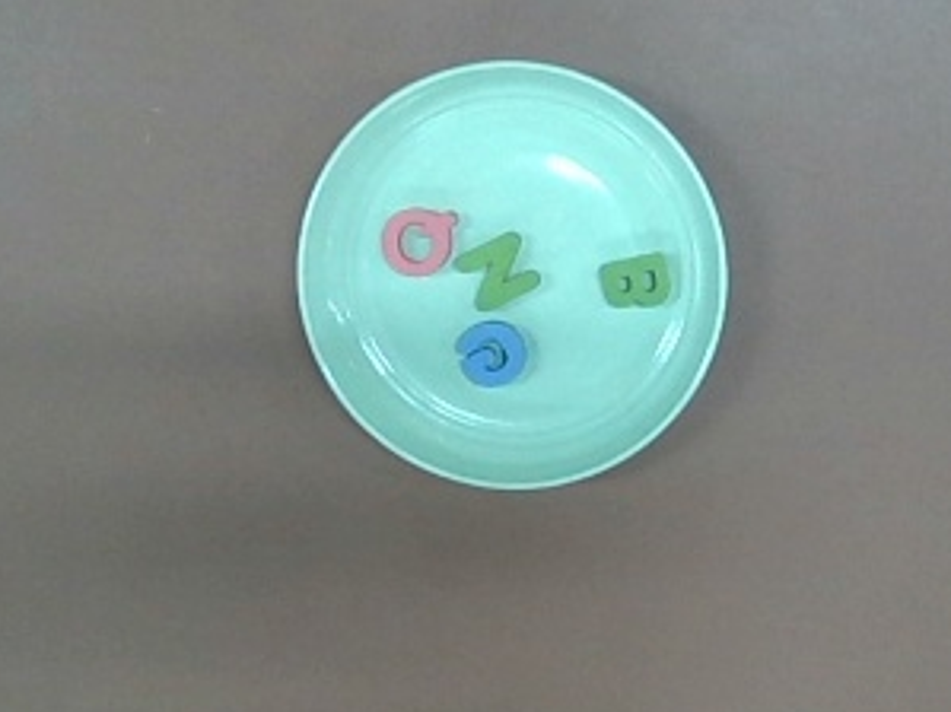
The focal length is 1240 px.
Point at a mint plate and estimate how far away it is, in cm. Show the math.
Position in the image: (548, 147)
Edges: (297, 276), (726, 276)
Apparent size = 726 - 297 = 429 px
Actual size ≈ 19.8 cm
Depth = focal length × actual size / apparent size = 1240 × 19.8 / 429 = 57.2 cm
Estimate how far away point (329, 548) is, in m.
0.62
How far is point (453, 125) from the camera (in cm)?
57.3
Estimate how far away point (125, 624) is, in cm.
62.5
